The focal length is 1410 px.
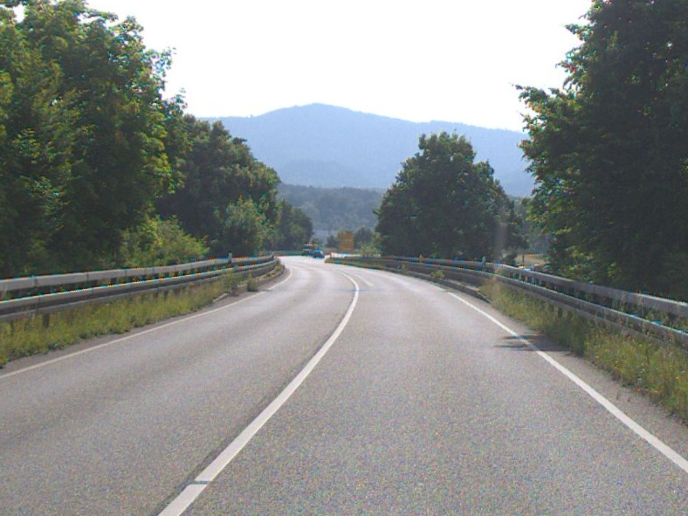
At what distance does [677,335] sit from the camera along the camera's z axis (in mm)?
15819

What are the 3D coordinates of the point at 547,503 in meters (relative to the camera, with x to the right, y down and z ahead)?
(1.26, 1.45, 8.67)

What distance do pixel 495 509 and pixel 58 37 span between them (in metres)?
27.7

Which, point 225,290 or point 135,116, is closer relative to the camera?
point 135,116

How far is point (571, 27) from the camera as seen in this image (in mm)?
30513

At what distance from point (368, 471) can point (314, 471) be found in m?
0.39

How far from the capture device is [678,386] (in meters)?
14.4

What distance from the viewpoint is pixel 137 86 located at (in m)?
36.6

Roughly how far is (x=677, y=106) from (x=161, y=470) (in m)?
18.5

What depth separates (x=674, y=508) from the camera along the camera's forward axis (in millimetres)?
8585

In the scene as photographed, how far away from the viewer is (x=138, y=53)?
36257 millimetres

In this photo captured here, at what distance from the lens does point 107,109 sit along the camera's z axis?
3426 centimetres

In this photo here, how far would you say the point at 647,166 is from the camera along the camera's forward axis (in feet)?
90.8

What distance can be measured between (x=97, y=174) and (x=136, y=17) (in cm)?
379

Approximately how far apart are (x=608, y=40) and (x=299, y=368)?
12.1 metres

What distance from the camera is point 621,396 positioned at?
1544 cm

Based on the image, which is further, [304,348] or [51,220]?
[51,220]

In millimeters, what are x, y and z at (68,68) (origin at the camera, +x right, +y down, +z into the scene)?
(-6532, -4311, 34444)

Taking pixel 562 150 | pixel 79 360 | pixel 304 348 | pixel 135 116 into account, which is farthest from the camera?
pixel 135 116

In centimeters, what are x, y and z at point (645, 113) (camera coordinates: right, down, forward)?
(651, -298, 3001)

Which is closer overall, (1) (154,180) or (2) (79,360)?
(2) (79,360)

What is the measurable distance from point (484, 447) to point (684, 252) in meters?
16.4

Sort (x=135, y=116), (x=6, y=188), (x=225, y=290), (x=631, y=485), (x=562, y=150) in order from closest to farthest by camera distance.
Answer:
(x=631, y=485)
(x=6, y=188)
(x=562, y=150)
(x=135, y=116)
(x=225, y=290)
